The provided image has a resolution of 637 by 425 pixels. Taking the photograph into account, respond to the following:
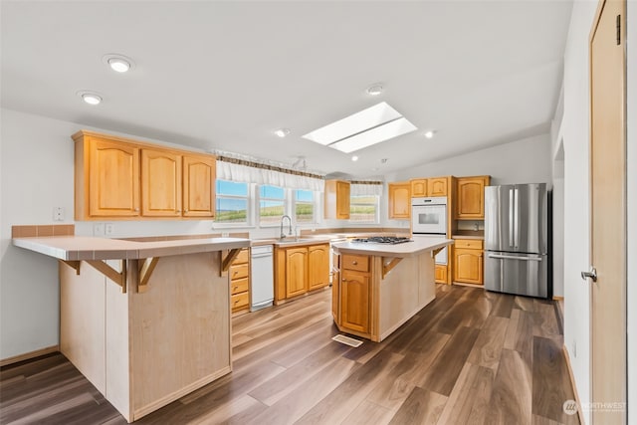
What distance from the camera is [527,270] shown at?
4398mm

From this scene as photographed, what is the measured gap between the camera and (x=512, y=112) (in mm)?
3814

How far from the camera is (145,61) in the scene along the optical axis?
76.4 inches

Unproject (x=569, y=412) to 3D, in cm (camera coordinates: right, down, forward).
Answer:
(153, 121, 181)

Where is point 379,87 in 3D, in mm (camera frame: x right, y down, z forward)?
(546, -1118, 2658)

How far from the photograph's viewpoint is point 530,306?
3.96 meters

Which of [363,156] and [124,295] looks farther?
[363,156]

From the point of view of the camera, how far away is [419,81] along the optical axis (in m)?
2.68

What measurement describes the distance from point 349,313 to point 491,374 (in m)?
1.28

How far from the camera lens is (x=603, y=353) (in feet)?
4.07

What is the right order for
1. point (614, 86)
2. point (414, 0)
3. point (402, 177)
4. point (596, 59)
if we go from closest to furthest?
point (614, 86) → point (596, 59) → point (414, 0) → point (402, 177)

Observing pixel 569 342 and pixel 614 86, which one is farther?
pixel 569 342

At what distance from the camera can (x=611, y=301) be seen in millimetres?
1127

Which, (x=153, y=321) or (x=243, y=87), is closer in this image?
(x=153, y=321)

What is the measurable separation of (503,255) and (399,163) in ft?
7.85

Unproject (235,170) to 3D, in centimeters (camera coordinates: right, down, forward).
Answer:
(-113, -57, 407)

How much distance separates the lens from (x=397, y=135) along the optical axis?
4.25 meters

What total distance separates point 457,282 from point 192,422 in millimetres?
4717

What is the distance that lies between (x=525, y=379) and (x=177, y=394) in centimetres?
243

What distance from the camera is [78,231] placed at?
2803 mm

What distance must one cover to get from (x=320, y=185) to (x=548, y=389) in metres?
4.27

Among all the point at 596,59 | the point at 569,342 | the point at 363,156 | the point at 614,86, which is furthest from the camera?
the point at 363,156

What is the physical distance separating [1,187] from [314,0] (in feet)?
9.31
